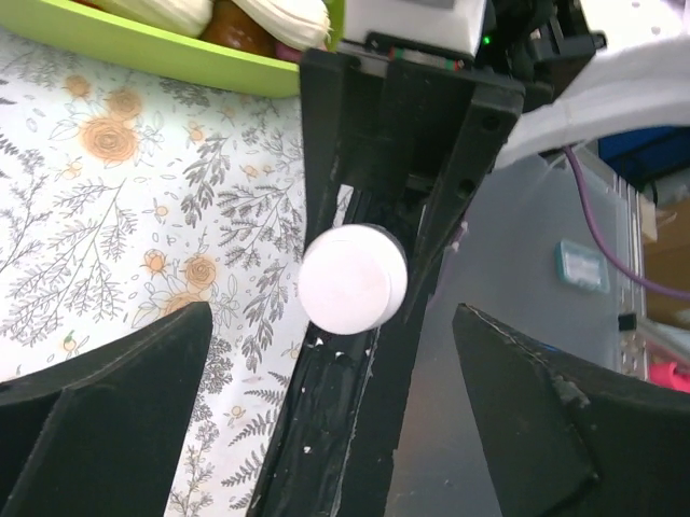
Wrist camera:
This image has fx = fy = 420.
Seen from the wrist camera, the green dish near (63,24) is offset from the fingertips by 21 cm to the left.
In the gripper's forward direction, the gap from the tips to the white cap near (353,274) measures 2 cm.
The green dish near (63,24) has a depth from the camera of 32 cm.
